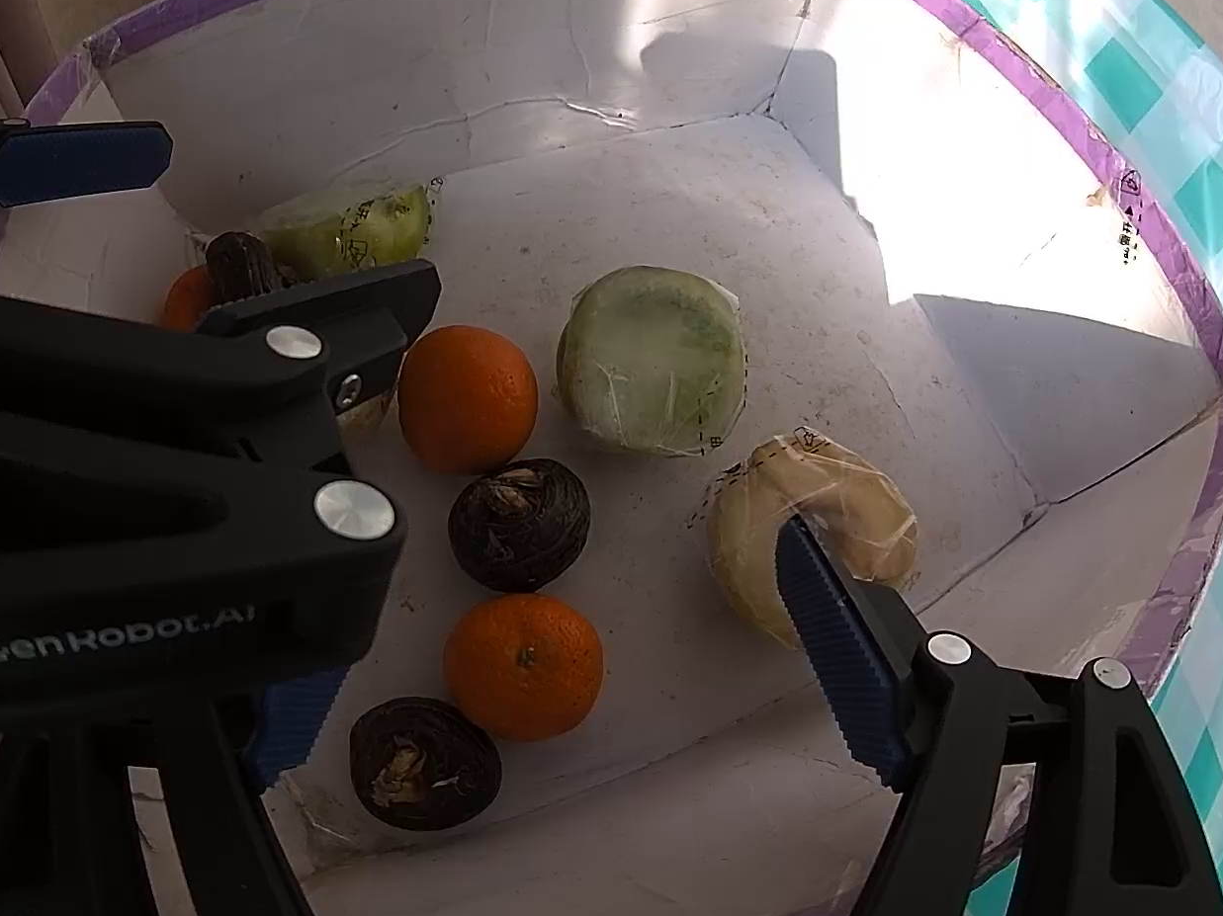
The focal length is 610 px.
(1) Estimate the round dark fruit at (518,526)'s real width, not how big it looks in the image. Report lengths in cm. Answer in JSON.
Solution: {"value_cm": 4.1}
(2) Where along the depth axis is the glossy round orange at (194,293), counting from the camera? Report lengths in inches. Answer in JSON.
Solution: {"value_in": 6.8}
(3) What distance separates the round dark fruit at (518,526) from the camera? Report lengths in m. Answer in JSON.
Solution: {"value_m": 0.158}
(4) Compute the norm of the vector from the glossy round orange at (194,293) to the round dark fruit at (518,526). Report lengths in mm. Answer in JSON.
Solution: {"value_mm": 133}
